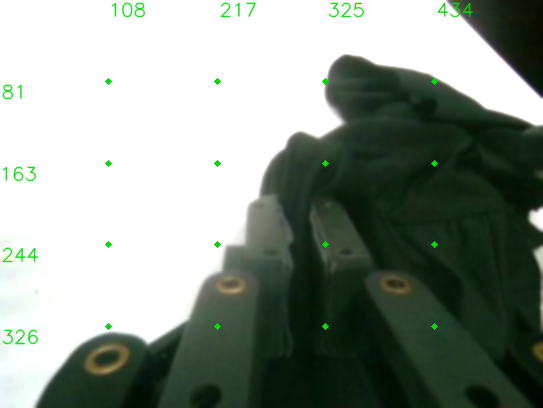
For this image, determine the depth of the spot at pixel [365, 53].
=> 14.8 in
